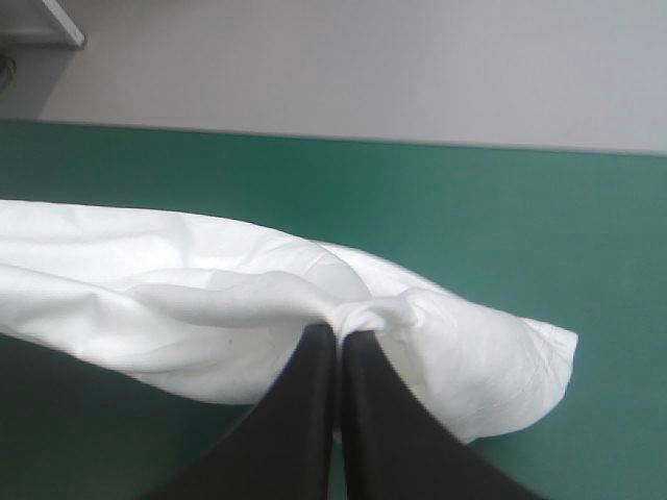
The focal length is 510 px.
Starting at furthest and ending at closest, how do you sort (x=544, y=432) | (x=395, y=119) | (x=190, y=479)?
(x=395, y=119) > (x=544, y=432) > (x=190, y=479)

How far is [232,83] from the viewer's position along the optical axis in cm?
169.7

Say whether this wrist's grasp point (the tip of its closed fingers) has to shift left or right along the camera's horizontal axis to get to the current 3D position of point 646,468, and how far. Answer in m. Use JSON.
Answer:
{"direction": "right", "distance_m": 0.217}

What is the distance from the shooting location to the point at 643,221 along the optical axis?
0.448 metres

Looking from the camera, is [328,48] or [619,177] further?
[328,48]

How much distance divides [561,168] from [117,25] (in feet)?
6.568

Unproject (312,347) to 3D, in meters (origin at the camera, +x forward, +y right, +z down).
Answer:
(0.104, -0.004, 0.025)

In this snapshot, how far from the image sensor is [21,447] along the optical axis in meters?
0.467

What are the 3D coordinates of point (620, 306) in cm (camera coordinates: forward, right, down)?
(41.7, 23.1, 6.5)

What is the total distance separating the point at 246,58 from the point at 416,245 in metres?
1.435

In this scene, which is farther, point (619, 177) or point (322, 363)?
point (619, 177)

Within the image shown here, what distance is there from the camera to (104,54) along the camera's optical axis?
1.952 meters

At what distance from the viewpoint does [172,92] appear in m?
1.755

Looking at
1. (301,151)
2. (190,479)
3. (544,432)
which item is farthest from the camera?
(301,151)

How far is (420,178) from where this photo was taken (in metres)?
0.520

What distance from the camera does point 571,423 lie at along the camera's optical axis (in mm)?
384

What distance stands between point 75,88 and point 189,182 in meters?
1.587

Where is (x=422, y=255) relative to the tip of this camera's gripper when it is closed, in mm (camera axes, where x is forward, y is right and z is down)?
(354, 82, -5)

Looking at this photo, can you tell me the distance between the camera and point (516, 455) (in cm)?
38.1

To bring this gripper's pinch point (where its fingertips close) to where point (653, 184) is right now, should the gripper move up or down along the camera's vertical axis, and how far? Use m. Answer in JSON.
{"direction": "up", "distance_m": 0.069}

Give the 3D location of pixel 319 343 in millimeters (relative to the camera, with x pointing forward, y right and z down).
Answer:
(105, -3, 24)

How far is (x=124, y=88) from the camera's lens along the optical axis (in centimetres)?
182.9

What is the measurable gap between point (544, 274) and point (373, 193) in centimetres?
17.7

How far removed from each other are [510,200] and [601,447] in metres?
0.217

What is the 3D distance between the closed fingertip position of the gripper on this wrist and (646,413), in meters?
0.356

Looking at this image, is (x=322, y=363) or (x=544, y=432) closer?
(x=322, y=363)

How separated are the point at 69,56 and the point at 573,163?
6.695ft
